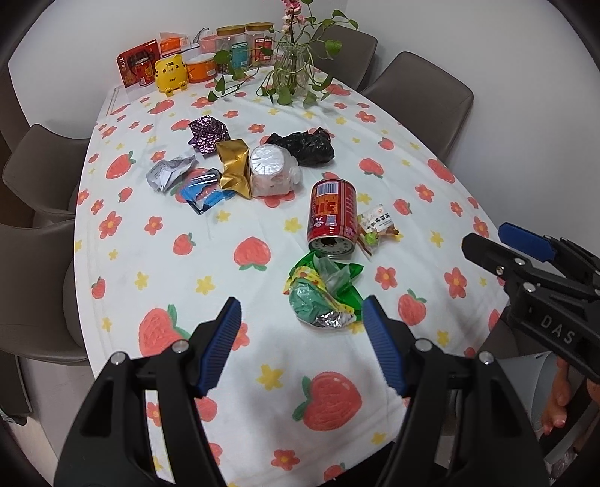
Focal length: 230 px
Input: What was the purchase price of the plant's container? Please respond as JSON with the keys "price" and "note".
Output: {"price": null, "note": "The price cannot be determined from the photo."}
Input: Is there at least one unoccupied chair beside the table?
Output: Yes, there is.
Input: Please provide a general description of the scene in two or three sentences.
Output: A table with a white cloth patterned with strawberries and flowers holds a red can and several crumpled wrappers in green, gold, purple, silver and black. Jars, boxes and a plant in a clear vase stand at the far end. Dark chairs surround the table, and black gripper parts with blue pads appear in the foreground.
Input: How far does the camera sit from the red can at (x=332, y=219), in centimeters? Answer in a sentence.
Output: The camera is 26.8 cm from the red can at (x=332, y=219).
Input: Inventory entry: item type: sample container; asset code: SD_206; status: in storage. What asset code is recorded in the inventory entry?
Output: SD_206
